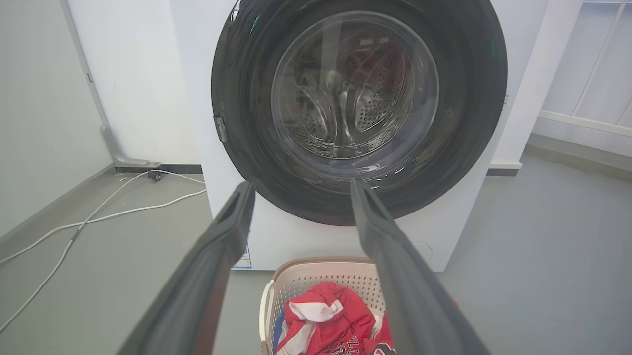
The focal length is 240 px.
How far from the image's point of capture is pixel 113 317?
0.57m

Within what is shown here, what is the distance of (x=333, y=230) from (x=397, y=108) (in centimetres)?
31.4

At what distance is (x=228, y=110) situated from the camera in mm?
414

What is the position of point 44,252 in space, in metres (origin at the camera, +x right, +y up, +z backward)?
(-0.876, -0.270, -0.736)

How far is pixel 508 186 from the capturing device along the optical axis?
1.12 m

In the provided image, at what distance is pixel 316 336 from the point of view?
469mm

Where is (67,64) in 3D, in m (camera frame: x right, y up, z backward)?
(-0.940, 0.403, -0.871)

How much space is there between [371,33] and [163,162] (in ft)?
3.77

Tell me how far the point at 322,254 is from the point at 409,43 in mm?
506

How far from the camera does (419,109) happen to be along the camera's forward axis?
0.48 m

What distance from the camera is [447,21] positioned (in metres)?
0.35

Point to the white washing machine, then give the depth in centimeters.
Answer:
(296,236), 59.7 centimeters

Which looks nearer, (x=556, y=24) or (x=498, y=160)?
(x=556, y=24)

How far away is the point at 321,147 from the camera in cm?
52.9

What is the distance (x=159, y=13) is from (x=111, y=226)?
79.7 cm

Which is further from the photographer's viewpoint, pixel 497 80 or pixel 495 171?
pixel 495 171

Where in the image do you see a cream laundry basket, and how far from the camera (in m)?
(296, 269), 0.543 m

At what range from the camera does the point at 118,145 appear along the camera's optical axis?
1.12m

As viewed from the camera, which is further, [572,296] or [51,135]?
[51,135]
